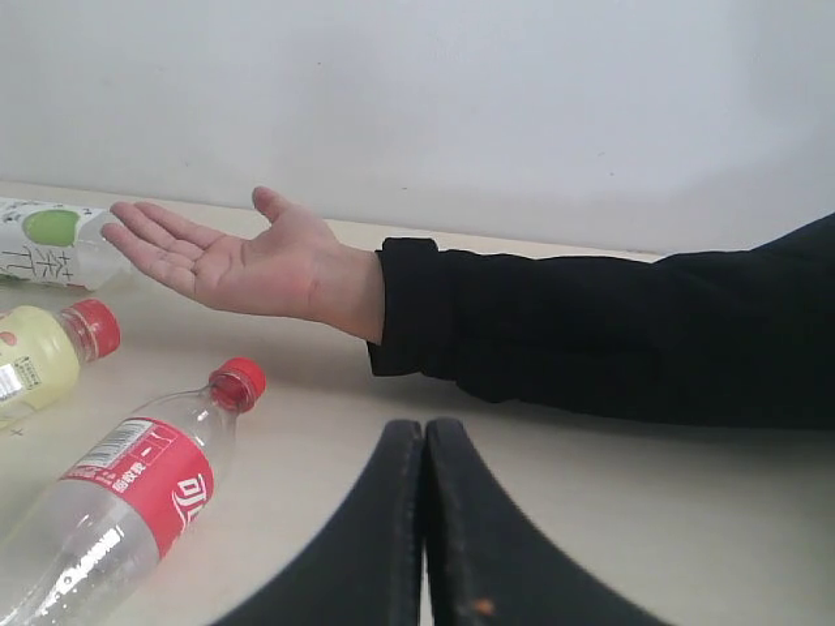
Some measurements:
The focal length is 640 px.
Prompt: Is the red label leftwards compared to the claw?
1: Yes
2: No
Response: 1

Prompt: How far back from the lens is the red label?
1: 307 mm
2: 546 mm
Response: 1

